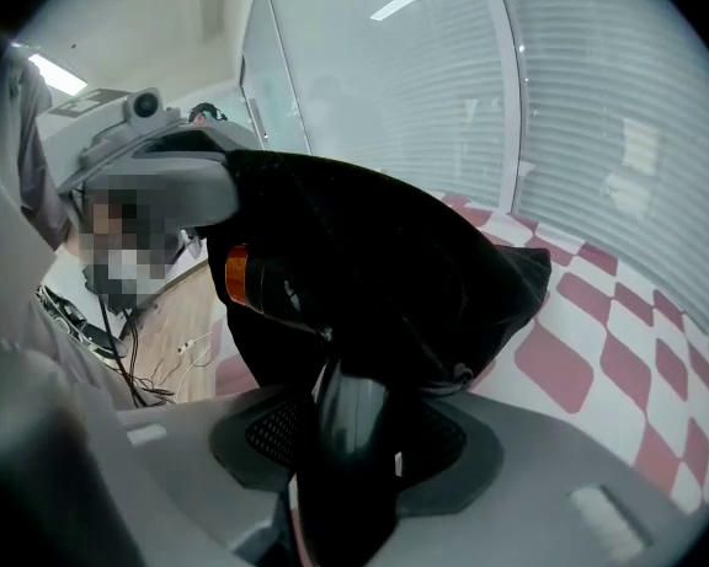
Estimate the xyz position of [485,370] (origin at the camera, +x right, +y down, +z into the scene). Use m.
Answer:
(0.115, 0.077, 0.134)

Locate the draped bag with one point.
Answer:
[400, 268]

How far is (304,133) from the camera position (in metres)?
0.956

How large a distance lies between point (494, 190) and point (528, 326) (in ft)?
1.181

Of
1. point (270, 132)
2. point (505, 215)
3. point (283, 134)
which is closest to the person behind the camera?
point (505, 215)

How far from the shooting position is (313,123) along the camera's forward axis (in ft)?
2.719

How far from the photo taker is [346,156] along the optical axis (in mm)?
772

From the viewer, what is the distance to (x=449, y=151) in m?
0.392

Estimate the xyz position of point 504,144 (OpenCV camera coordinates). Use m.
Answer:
(0.309, -0.295, 0.272)

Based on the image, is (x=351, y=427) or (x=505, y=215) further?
(x=505, y=215)

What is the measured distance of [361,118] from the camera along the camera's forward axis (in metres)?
0.567

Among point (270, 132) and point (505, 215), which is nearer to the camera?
point (505, 215)

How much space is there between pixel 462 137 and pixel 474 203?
0.167m

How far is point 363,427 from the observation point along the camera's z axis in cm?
6.5

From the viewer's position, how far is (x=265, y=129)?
5.237 feet

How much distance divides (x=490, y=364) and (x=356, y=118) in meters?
0.844

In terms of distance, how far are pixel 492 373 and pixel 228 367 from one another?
0.922 feet

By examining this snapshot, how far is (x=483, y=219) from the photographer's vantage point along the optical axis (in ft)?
1.077
